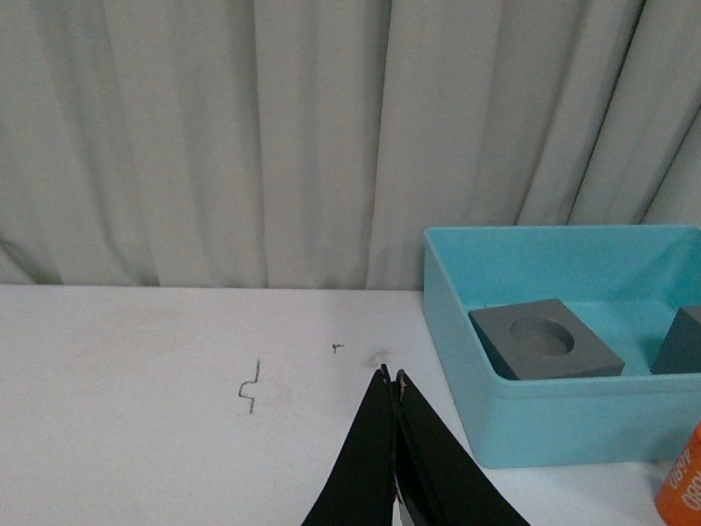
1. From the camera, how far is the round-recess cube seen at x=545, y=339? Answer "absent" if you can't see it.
42.2 centimeters
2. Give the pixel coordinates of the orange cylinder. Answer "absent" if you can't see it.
x=696, y=484
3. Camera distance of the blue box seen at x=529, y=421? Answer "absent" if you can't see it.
35.4 centimeters
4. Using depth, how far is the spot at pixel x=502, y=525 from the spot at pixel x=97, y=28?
51.0 centimeters
